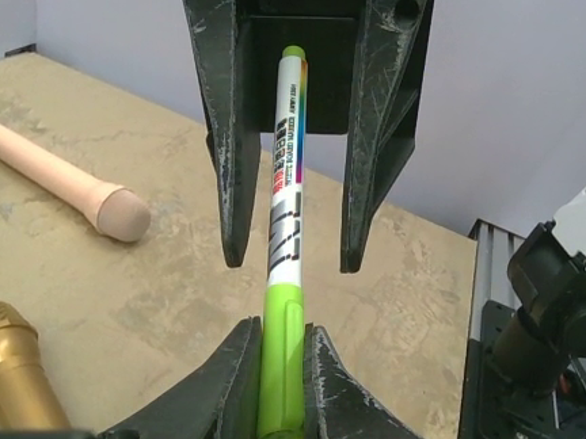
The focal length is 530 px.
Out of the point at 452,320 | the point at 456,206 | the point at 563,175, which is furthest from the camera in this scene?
the point at 456,206

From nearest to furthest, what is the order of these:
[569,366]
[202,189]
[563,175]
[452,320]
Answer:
[569,366]
[452,320]
[202,189]
[563,175]

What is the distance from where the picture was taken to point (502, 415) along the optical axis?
430 millimetres

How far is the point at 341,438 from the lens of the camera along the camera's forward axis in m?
0.07

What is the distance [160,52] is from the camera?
0.79 meters

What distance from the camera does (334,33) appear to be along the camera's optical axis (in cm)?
19.5

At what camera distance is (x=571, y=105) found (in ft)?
2.09

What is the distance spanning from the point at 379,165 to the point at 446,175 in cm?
57.6

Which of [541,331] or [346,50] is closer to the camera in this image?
[346,50]

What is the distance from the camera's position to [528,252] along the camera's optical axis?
0.43 m

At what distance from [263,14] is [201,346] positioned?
0.30 m

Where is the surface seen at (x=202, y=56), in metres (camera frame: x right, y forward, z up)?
(-0.028, 0.170, 0.051)

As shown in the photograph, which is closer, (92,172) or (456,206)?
(92,172)

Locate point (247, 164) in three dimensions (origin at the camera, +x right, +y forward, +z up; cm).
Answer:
(-1.5, 18.0, 1.8)

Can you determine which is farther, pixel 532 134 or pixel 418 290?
pixel 532 134

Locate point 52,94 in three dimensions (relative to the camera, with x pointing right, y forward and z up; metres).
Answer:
(-0.318, 0.718, 0.165)

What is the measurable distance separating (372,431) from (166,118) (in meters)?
0.72

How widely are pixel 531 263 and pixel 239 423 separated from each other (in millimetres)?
393

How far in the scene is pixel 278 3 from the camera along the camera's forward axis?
192 millimetres

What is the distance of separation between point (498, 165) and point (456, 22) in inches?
7.54

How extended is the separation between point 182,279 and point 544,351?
1.065ft

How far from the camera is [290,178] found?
16.5 centimetres

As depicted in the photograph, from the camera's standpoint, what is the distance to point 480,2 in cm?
62.4
